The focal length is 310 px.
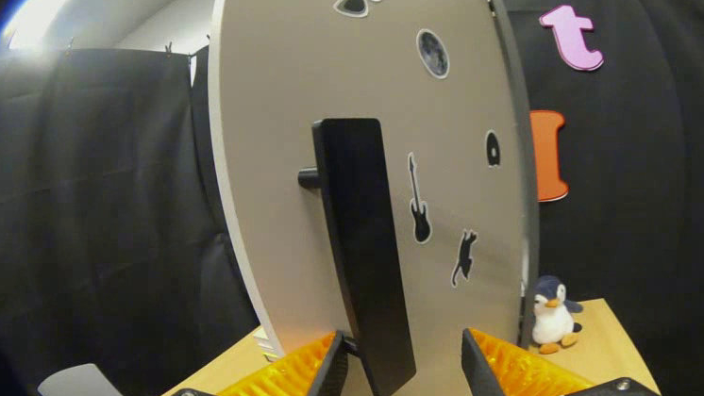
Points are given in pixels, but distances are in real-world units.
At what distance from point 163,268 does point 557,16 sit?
5.441 feet

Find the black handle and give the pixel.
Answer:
(362,252)

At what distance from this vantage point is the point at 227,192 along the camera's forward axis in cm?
11.6

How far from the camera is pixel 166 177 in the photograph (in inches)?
41.15

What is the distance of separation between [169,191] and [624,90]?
5.160ft

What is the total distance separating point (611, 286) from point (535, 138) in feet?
1.916

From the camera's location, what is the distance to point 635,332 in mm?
611

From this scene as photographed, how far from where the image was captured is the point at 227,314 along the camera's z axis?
112.9 cm

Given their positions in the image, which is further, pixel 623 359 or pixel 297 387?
pixel 623 359

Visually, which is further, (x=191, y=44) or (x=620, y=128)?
(x=191, y=44)

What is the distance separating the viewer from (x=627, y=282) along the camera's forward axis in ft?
2.073

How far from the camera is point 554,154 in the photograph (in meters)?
0.699

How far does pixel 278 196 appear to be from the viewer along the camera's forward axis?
0.130m

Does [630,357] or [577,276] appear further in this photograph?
[577,276]

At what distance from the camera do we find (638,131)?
56.9cm

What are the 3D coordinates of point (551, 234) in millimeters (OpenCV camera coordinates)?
(558, 116, 736)

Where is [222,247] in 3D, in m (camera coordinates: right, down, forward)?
(-0.530, 0.221, 1.162)

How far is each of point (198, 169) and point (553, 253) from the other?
4.213 ft
